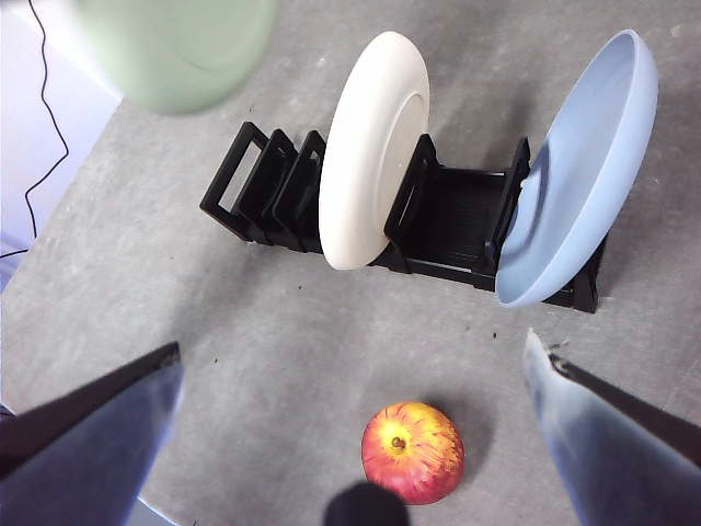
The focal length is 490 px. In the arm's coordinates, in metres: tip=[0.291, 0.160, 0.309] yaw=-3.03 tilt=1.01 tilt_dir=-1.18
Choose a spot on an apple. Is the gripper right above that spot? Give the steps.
Apple: pixel (412, 448)
Spot straight below the gripper: (518, 500)
Error right in the image ≈ -0.059 m
Error up in the image ≈ 0.028 m
Image right, in the arm's axes = (cos(yaw), sin(yaw)) = (cos(-3.03), sin(-3.03)) = (-0.994, -0.111)
Image up, in the arm's axes = (-sin(yaw), cos(yaw)) = (0.111, -0.994)
Move = error right * image right + error up * image up = -0.059 * (-0.994, -0.111) + 0.028 * (0.111, -0.994) = (0.062, -0.021) m
Target = tip + move = (0.291, 0.160) + (0.062, -0.021) = (0.353, 0.139) m
Distance to move = sqrt(0.062^2 + (-0.021)^2) = 0.065 m
Lined up (within 0.02 m)? 0.065 >= 0.02, so no
